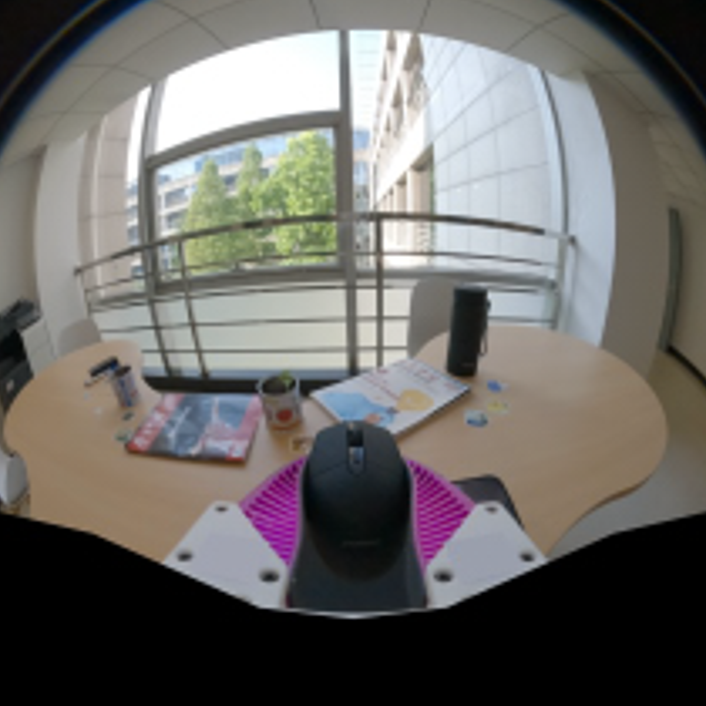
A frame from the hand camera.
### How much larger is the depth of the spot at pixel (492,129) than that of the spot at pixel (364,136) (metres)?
0.44

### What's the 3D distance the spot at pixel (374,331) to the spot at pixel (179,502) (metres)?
1.61

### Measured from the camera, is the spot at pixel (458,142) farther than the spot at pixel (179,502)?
Yes.

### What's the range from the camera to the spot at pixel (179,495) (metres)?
0.36

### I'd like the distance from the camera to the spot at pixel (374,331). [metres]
1.86

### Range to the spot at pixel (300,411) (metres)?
0.52

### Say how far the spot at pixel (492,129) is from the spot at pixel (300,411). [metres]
3.14

